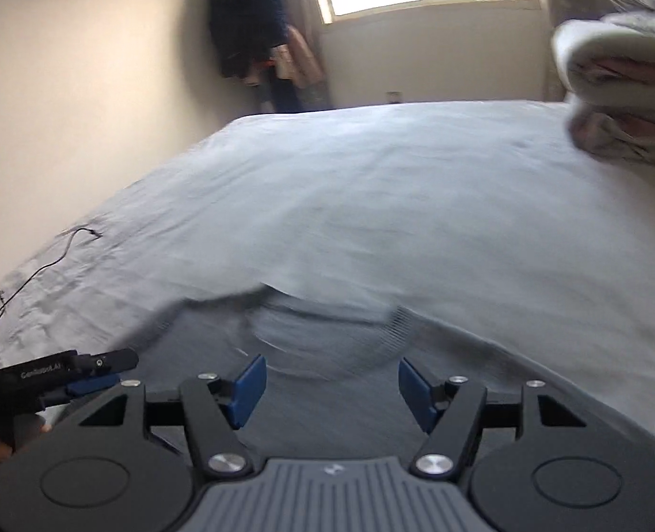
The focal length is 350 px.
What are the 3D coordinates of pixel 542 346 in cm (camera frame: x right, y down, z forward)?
(17.4, 6.4, 24.2)

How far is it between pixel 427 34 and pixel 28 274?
2231 millimetres

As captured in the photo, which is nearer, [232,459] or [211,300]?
[232,459]

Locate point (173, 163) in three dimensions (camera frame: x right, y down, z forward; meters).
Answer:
(-0.601, -0.405, 1.252)

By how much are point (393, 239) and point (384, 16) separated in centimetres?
203.3

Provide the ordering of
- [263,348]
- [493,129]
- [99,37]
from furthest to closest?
[99,37]
[493,129]
[263,348]

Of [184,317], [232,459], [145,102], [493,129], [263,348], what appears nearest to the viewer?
[232,459]

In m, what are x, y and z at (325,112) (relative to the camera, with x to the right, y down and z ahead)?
(-0.009, -0.620, 1.334)

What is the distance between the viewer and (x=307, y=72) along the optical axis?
2.083m

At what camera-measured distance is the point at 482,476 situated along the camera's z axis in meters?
0.049

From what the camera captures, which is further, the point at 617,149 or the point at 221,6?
the point at 221,6

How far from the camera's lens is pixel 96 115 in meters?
1.414

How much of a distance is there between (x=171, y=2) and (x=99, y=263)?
1.974 metres

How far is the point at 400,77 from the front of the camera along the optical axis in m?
1.955

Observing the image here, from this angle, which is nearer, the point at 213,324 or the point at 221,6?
the point at 213,324

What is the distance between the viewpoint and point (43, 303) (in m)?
0.548

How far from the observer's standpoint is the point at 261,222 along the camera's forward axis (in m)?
0.566

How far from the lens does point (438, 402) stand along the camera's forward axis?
3.47 inches

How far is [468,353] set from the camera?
25.9cm

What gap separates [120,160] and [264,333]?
5.758 ft

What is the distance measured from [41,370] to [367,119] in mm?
1073

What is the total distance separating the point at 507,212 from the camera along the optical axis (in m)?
0.417

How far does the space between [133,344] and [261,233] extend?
0.251 meters
